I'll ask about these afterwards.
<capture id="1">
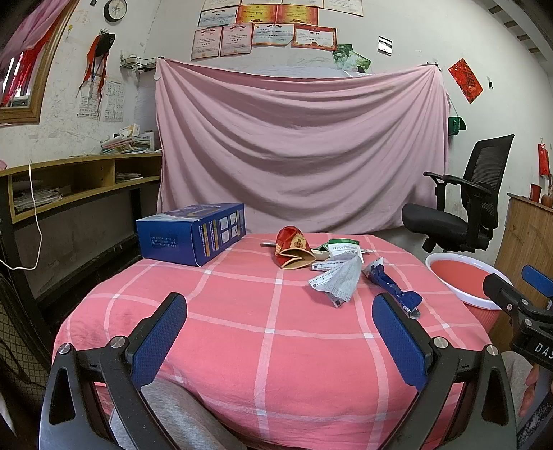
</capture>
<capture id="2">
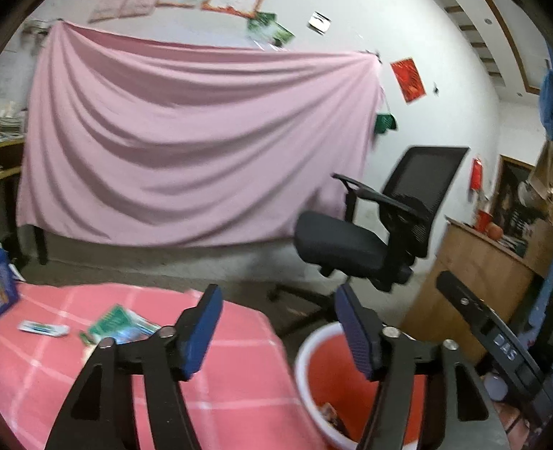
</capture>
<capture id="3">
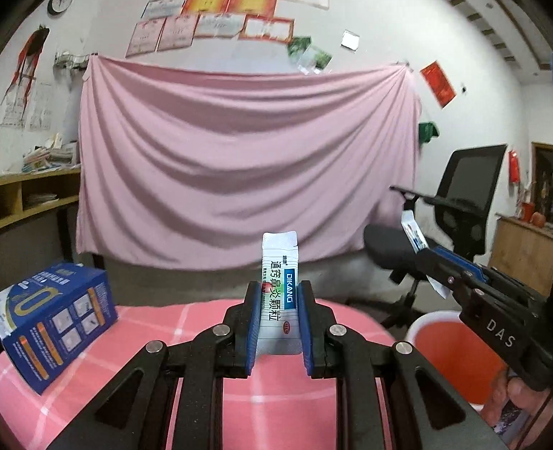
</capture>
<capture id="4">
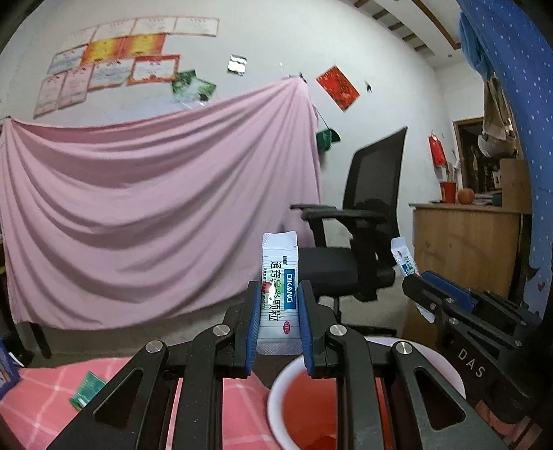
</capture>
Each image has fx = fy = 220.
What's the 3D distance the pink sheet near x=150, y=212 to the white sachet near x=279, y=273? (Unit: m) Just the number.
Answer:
0.900
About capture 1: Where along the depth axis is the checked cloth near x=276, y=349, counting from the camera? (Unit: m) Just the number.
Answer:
0.178
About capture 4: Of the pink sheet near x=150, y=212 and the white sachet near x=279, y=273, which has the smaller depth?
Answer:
white sachet
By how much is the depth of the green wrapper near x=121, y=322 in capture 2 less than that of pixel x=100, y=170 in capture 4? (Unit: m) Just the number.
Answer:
0.508
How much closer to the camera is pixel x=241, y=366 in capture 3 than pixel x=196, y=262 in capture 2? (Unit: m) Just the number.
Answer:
1.028
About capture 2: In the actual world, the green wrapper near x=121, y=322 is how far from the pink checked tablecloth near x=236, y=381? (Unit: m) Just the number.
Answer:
0.167
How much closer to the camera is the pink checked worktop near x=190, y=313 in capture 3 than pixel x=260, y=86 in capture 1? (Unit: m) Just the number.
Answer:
0.759
